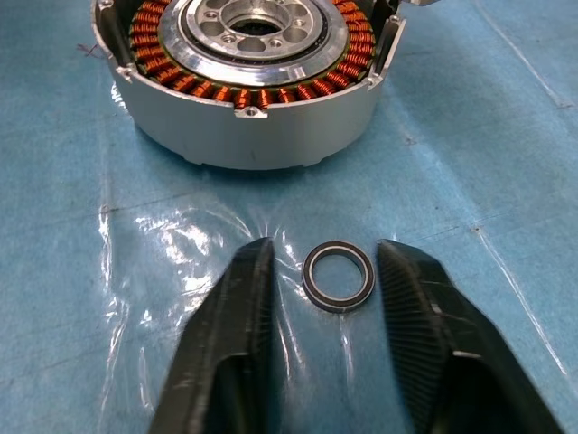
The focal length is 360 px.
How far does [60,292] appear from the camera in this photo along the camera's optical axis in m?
0.09

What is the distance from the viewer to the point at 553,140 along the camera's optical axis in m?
0.13

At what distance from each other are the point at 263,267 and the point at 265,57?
0.201ft

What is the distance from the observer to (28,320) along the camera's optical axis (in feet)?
0.29

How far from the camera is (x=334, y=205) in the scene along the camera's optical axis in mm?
109

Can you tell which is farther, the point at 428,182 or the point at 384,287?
the point at 428,182

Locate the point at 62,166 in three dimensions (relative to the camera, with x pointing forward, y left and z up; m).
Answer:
(0.112, 0.070, 0.017)

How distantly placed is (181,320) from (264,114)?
0.184ft

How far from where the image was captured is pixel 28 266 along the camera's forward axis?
0.316 ft

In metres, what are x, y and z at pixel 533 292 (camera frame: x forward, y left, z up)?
(0.100, -0.071, -0.020)

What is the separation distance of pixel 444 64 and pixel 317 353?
5.04 inches

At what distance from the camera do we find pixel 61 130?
11.9 centimetres

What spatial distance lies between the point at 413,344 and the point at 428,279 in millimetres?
13

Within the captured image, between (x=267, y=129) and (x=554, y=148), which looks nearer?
(x=267, y=129)

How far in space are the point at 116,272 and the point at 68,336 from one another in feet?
0.06

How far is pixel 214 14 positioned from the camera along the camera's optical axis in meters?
0.11

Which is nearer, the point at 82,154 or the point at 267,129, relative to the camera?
the point at 267,129

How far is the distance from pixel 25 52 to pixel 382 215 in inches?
5.74

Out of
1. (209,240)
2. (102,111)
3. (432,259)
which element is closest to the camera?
(432,259)

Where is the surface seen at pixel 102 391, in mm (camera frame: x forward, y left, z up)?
(83, 42, -40)

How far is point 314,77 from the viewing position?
103 mm

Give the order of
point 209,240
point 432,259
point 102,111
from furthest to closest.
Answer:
point 102,111, point 209,240, point 432,259

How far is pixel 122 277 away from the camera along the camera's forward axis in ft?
0.32
